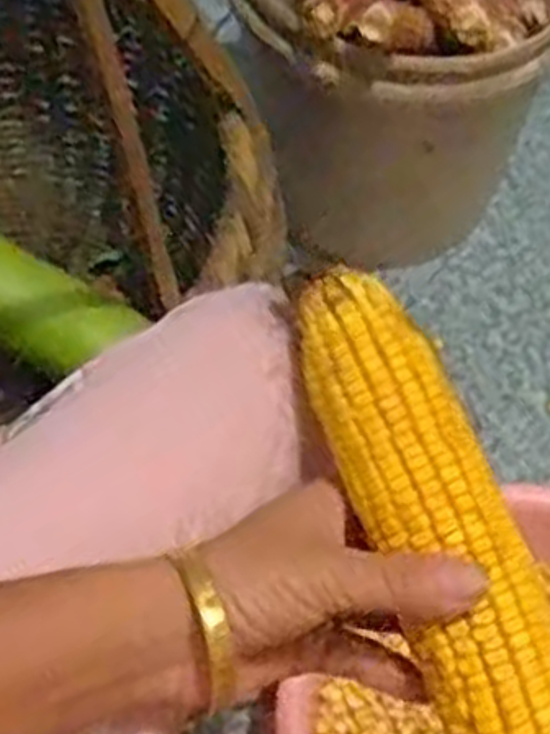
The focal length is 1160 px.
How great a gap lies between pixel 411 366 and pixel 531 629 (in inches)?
3.80

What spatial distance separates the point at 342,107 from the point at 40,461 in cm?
43.8

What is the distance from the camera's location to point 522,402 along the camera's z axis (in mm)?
916

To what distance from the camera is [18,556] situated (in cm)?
41.2

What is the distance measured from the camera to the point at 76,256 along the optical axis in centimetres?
92.9

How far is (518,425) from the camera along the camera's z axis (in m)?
0.908

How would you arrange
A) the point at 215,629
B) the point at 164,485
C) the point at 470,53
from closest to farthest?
the point at 215,629, the point at 164,485, the point at 470,53

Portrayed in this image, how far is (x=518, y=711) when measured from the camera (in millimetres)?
378

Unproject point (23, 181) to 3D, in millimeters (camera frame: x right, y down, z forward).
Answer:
(-192, -142, 896)

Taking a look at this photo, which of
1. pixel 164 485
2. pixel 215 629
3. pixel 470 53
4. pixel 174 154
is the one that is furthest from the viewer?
pixel 174 154

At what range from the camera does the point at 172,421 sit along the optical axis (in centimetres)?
42.5

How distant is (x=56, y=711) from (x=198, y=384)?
0.414 feet

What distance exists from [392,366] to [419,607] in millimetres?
82

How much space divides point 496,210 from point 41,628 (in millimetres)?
736

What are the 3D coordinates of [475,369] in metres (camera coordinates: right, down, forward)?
(0.162, 0.002, 0.932)

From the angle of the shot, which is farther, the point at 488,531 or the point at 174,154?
the point at 174,154

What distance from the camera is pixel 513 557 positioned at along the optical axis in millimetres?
386

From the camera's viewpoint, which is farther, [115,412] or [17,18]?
[17,18]

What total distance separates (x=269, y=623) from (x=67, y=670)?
6.6 cm

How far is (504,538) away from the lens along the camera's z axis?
1.272ft

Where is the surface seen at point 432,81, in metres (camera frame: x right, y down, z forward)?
(0.106, -0.191, 0.778)

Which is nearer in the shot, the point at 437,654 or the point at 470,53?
the point at 437,654

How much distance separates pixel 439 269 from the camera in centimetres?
98.1
